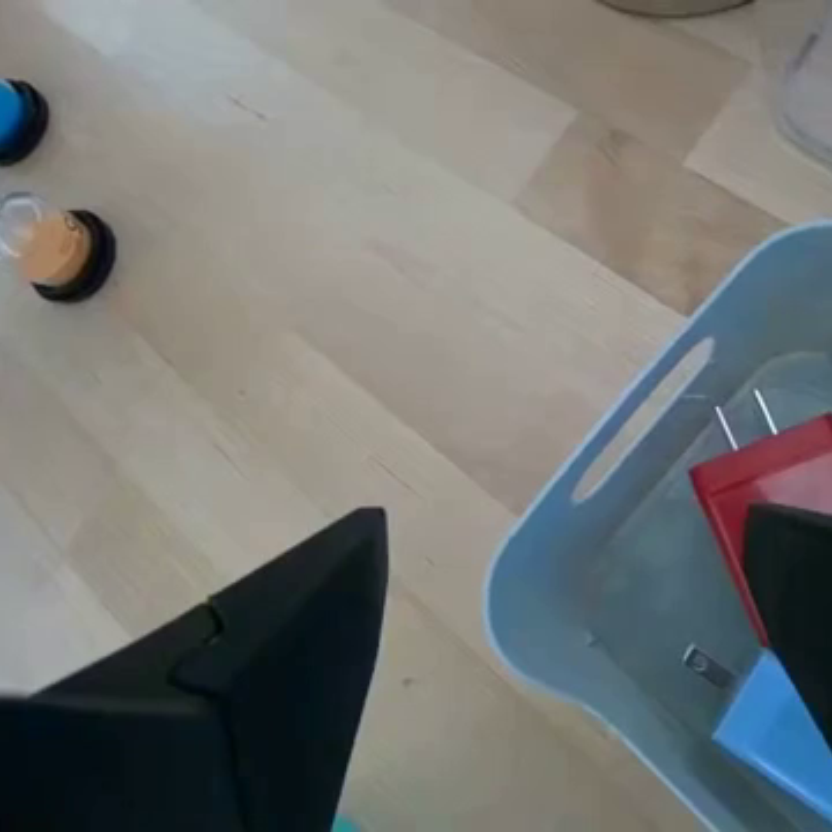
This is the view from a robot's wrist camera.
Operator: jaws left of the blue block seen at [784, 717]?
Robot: yes
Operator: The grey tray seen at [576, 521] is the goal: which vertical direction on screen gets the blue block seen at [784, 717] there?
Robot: up
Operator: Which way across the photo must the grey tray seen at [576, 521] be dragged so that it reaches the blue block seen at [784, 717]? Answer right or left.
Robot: right
